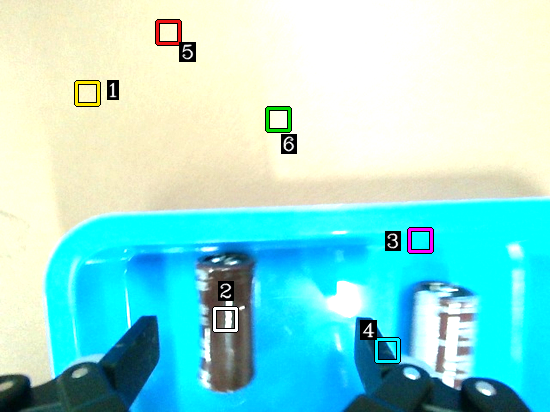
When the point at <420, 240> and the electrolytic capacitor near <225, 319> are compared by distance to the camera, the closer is the electrolytic capacitor near <225, 319>.
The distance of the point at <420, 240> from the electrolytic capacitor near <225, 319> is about 10.8 cm.
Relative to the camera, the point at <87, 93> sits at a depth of 16.9 cm.
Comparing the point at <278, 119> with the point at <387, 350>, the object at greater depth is the point at <278, 119>.
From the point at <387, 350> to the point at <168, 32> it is 17.5 cm.
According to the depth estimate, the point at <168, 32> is 16.6 cm from the camera.
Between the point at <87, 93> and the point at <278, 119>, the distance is 9.9 cm.
